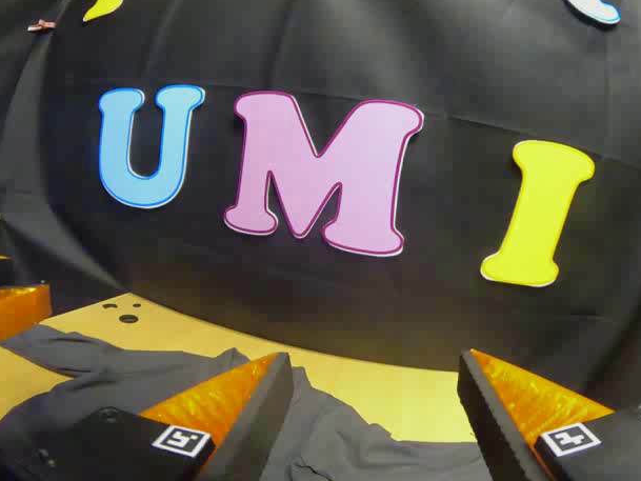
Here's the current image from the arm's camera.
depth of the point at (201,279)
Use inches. In this image, the depth of the point at (201,279) is roughly 30.0in.
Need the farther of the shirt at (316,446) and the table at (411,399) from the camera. Of the pair the shirt at (316,446) and the table at (411,399), the one farther out is the table.
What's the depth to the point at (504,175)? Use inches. In this image, the depth of the point at (504,175) is roughly 20.0in.
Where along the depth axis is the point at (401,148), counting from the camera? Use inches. The point at (401,148) sits 21.4in from the camera.
